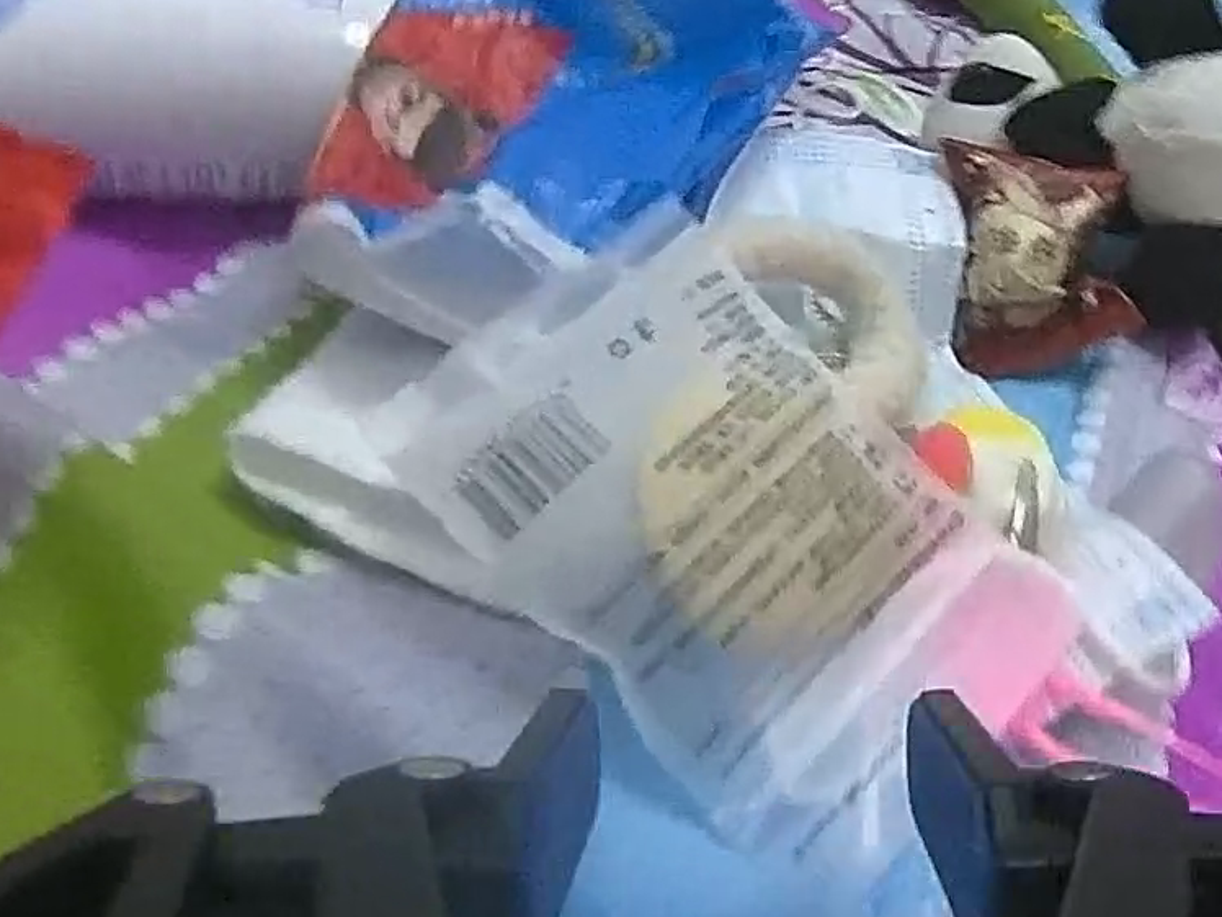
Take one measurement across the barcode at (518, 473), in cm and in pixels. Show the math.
Real span: about 2.5 cm
Opposite edges: (475, 512), (584, 416)
Apparent span = sqrt((584 - 475)^2 + (512 - 416)^2) = 145 px
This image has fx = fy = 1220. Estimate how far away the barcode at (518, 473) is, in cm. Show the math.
Depth = focal length * real span / apparent span = 1220 * 2.5 / 145 = 21.0 cm
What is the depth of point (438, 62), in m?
0.280
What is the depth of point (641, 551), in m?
0.205
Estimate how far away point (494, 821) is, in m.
0.103
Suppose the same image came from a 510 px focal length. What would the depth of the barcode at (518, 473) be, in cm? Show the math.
Depth = focal length * real span / apparent span = 510 * 2.5 / 145 = 8.8 cm
